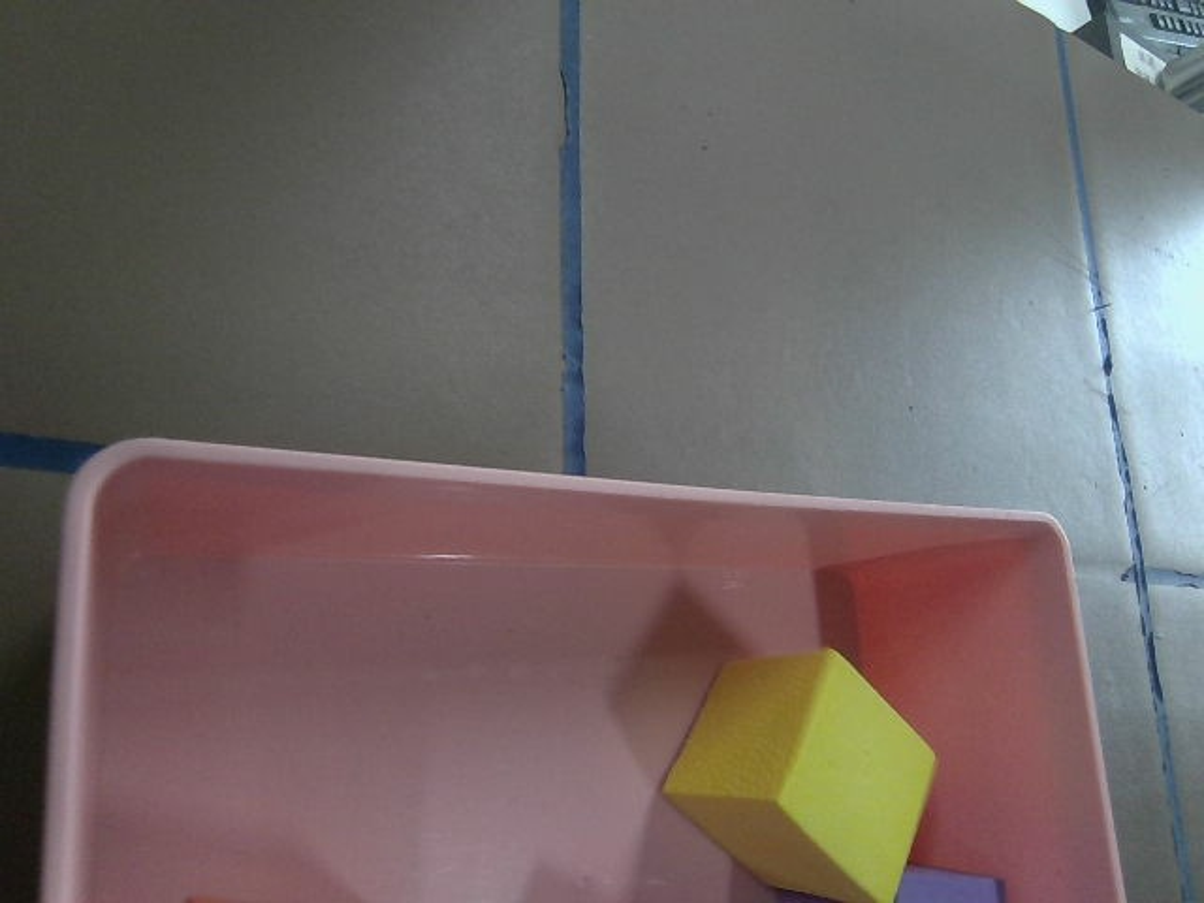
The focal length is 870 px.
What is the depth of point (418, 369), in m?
0.342
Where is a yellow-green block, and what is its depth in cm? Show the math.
Location: (804, 776)
Edges: (700, 717), (917, 825)
Apparent size = √((917 - 700)² + (825 - 717)²) = 242 px
True size ≈ 8.7 cm
Distance = focal length · true size / apparent size = 870 · 8.7 / 242 = 31.3 cm
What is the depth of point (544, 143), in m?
0.390
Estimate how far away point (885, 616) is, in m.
0.388
